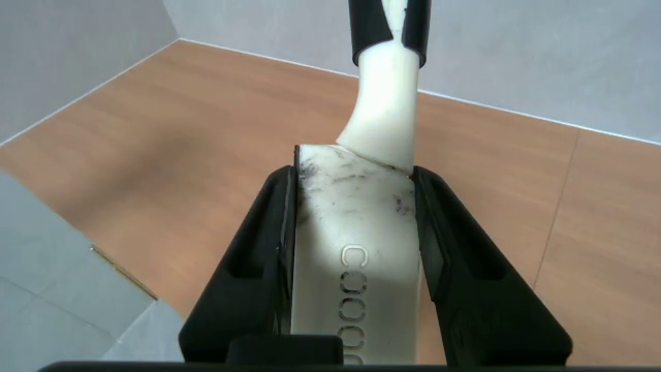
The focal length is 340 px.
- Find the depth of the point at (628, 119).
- 50.5 cm.
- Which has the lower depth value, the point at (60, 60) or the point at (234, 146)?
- The point at (234, 146).
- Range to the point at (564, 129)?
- 56.6 cm.
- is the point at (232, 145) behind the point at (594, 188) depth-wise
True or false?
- True.
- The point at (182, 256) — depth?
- 52.2 cm.
